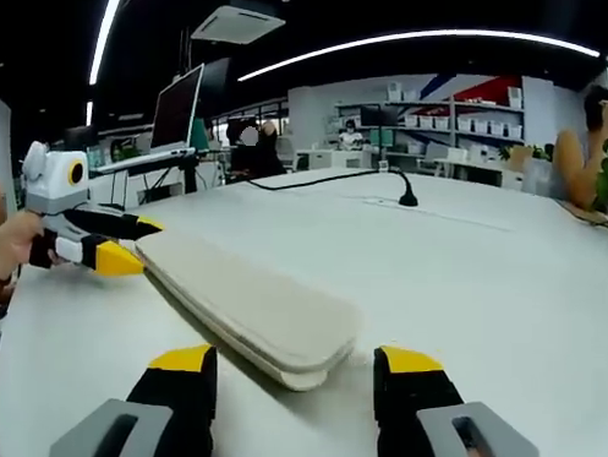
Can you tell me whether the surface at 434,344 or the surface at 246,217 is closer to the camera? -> The surface at 434,344 is closer.
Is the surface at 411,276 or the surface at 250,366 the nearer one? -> The surface at 250,366, by the look of it.
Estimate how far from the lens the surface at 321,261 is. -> It's 9.7 inches away.
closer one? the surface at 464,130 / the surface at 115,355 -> I'd say the surface at 115,355.
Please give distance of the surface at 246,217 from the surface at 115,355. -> Roughly 12.2 inches.
